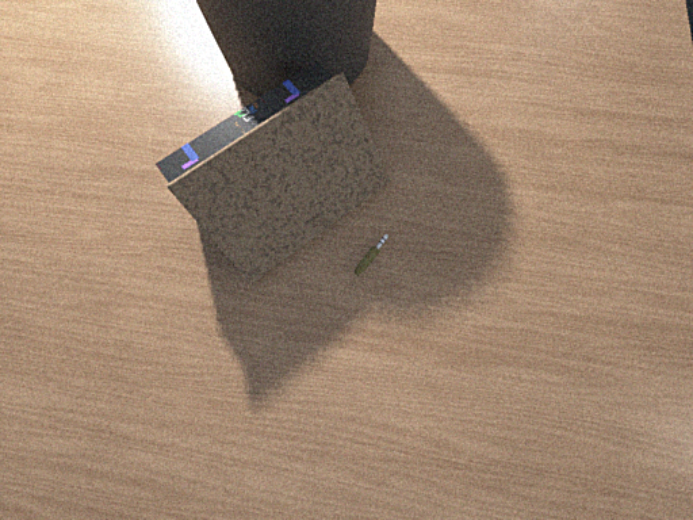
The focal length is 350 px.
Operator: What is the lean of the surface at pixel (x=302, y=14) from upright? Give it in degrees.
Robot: 1
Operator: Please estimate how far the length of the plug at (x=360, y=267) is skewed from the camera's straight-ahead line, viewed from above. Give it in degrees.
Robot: 41
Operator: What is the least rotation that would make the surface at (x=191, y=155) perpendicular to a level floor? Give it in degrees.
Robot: 90
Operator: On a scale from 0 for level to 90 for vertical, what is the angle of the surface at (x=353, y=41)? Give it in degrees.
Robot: 87
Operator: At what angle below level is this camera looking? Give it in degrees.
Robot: 73
